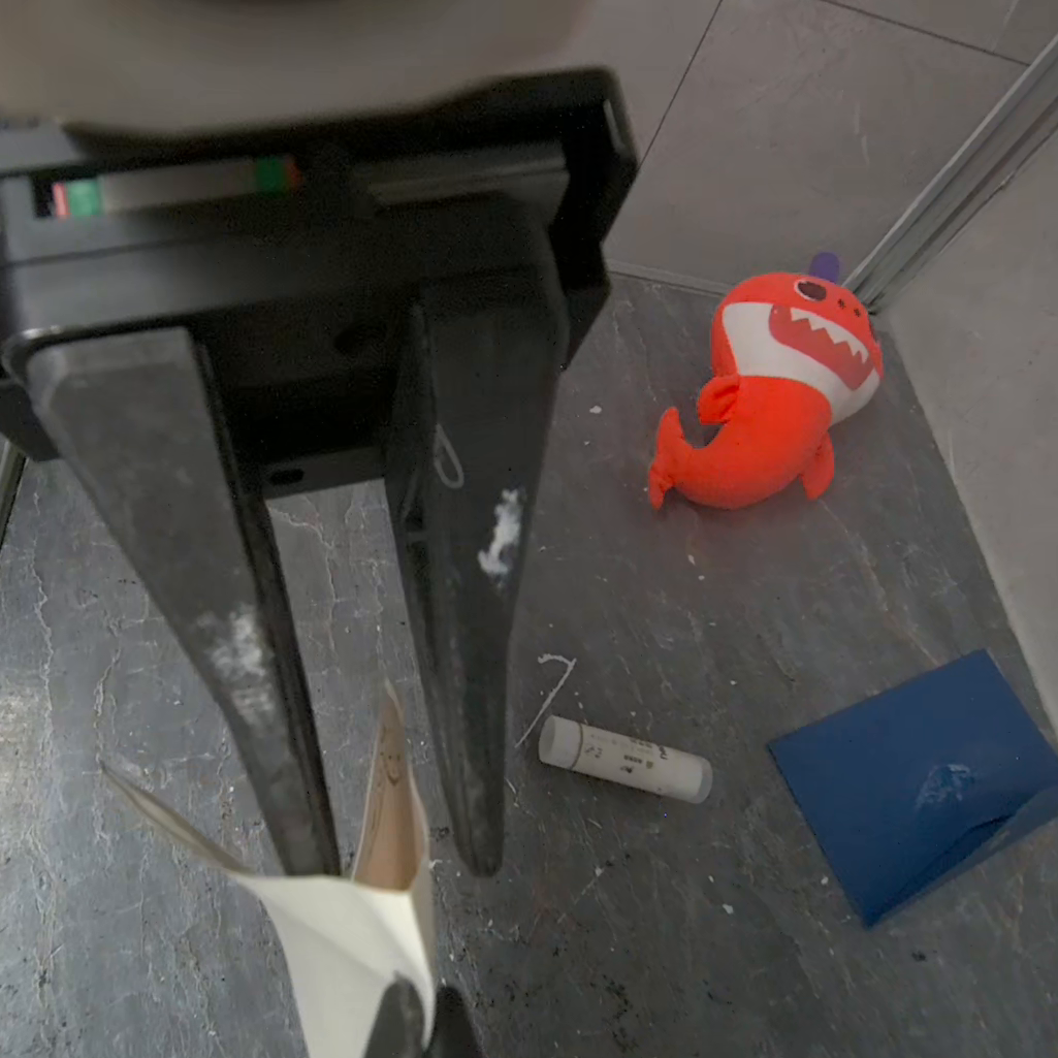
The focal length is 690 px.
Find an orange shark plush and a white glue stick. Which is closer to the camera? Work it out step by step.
Orange shark plush: pixel (797, 363), depth: about 48.0 cm
White glue stick: pixel (667, 771), depth: about 38.9 cm
Compare the depths: 38.9 < 48.0
Closer: white glue stick
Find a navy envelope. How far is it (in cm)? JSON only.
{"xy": [921, 776], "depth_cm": 45.3}
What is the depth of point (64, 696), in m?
0.35
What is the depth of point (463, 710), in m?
0.10
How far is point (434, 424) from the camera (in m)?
0.10
